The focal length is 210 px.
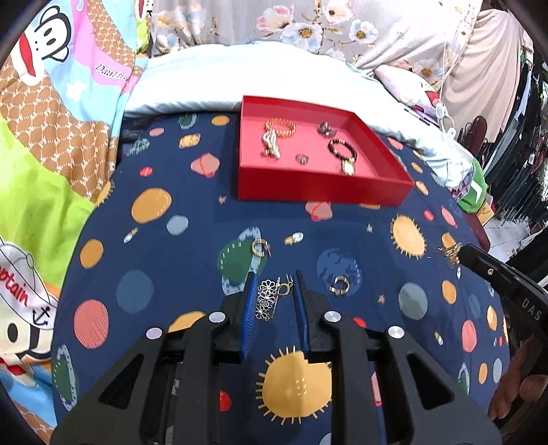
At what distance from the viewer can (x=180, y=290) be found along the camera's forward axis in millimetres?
168

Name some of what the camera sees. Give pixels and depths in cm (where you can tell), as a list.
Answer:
- dark bead bracelet (341, 149)
- pale blue folded quilt (240, 79): 45.1 cm
- orange bead bracelet (280, 127)
- red tray (322, 192): 24.7 cm
- cartoon monkey blanket (51, 103)

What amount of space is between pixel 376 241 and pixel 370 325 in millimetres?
107

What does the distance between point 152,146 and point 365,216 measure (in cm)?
34.7

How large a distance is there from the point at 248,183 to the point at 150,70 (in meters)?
0.674

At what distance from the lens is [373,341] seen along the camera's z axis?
65mm

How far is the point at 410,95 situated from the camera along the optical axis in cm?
72.6

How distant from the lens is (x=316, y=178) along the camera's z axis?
22.7 cm

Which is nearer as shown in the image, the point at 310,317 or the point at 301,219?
the point at 310,317

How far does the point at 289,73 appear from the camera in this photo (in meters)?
0.585

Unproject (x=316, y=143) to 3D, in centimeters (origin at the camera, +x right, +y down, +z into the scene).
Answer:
(7.8, -14.4, 36.0)

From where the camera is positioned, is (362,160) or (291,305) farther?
(362,160)

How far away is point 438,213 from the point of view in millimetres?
309

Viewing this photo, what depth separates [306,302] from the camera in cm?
8.9

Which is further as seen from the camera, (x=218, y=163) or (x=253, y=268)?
(x=218, y=163)

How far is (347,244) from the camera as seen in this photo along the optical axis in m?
0.230

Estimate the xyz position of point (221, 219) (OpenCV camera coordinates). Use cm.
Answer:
(-5.6, -0.3, 22.2)

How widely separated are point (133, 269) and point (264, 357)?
0.146 meters
